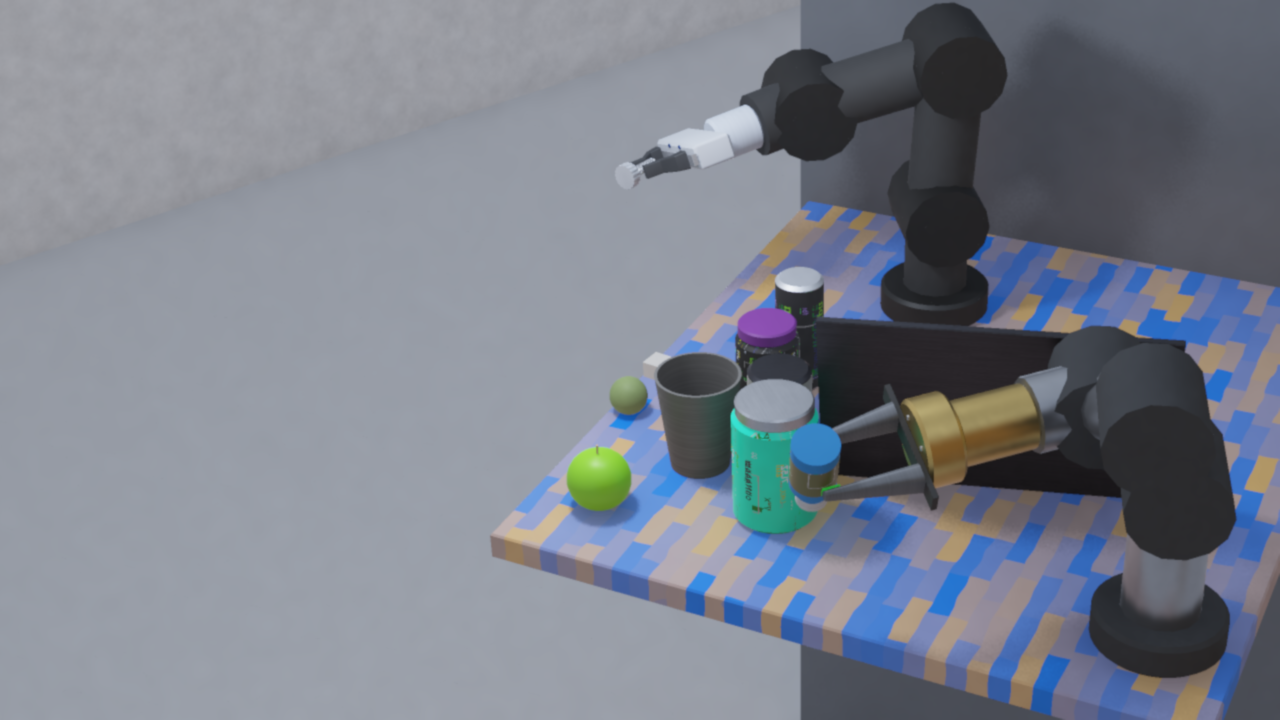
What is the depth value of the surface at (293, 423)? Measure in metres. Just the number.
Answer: 3.88
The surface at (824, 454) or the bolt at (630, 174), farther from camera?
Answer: bolt at (630, 174)
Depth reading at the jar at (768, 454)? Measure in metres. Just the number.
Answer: 1.90
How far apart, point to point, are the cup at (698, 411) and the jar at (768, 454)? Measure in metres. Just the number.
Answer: 0.12
